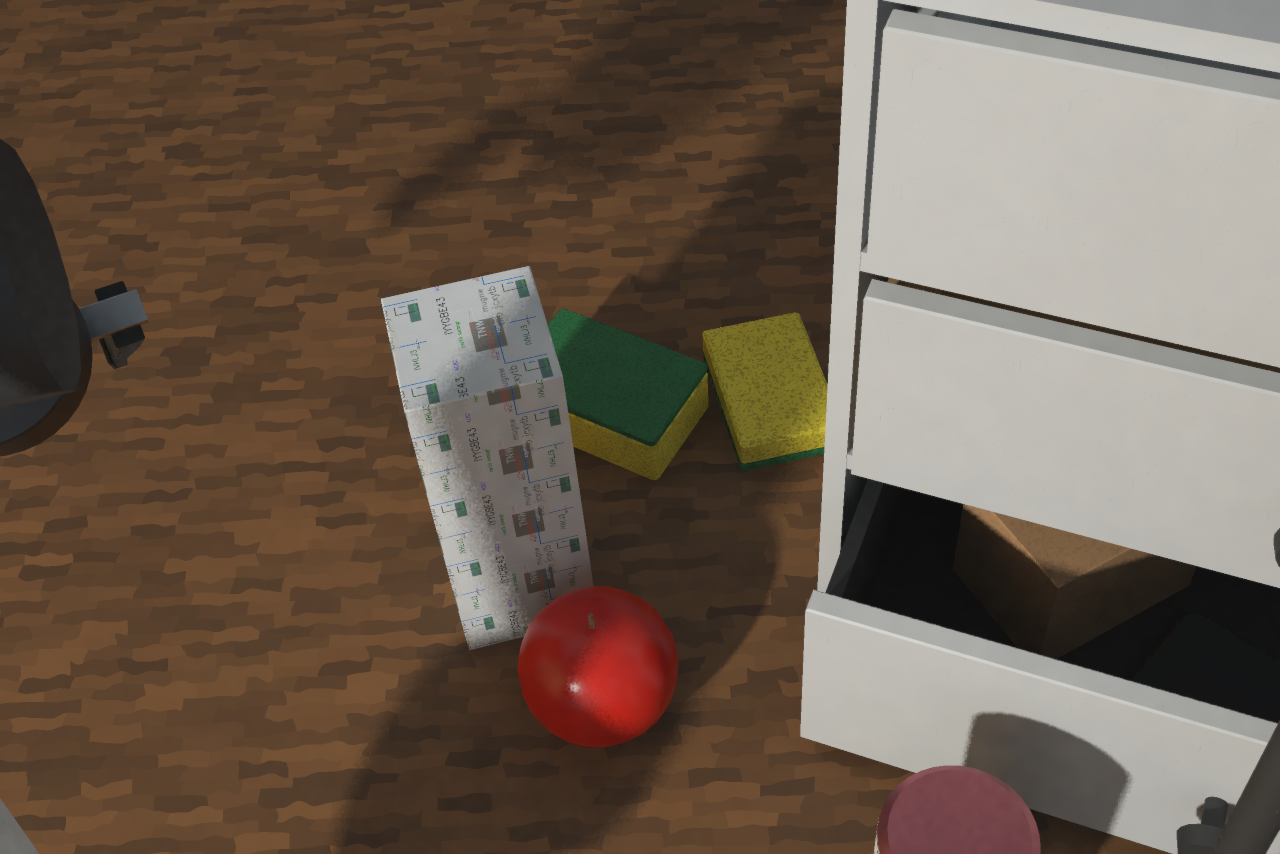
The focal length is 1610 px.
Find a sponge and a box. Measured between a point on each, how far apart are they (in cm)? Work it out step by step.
Sponge: pixel (627, 393), depth ~ 92.1 cm
Box: pixel (492, 447), depth ~ 74.0 cm
Offset across the image ~ 6.7 cm
Depth offset = 92.1 - 74.0 = 18.1 cm
Total distance = sqrt(offset across the image**2 + depth offset**2) = sqrt(6.7**2 + 18.1**2) = 19.3 cm
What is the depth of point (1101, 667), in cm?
82.0
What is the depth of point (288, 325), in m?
1.024
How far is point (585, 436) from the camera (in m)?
0.931
